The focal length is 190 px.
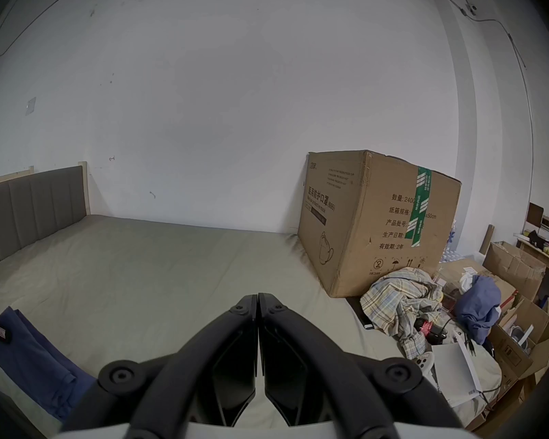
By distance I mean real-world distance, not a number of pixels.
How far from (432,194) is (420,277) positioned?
0.965 feet

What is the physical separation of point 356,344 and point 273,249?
593 millimetres

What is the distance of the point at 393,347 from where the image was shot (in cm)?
40.3

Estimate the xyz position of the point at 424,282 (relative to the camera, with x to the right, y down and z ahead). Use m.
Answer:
(0.524, 0.223, 0.527)

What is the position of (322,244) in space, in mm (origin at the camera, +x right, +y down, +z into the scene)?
(195, 103, 775)

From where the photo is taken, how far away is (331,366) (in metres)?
0.05

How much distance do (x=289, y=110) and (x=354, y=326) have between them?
1053mm

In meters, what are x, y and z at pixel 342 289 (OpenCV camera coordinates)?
(0.235, 0.241, 0.623)

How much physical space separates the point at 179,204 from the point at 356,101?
4.098ft

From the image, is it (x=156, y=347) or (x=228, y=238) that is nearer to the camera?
(x=156, y=347)

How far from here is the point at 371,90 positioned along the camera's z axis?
0.97 m

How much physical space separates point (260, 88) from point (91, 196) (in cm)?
136.4

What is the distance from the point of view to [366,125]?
1041mm

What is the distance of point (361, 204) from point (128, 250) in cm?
92.3

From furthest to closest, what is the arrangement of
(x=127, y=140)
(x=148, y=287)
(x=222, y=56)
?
(x=127, y=140)
(x=222, y=56)
(x=148, y=287)

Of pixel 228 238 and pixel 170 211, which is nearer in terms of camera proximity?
pixel 228 238

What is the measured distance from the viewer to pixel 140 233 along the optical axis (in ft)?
2.82

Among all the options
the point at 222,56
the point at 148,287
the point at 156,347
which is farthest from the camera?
the point at 222,56

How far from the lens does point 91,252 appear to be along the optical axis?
58.8 centimetres

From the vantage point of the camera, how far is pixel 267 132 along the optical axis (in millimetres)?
1003

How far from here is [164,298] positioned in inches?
19.41

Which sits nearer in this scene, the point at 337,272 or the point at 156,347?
the point at 156,347

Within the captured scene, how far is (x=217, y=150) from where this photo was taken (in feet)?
3.29
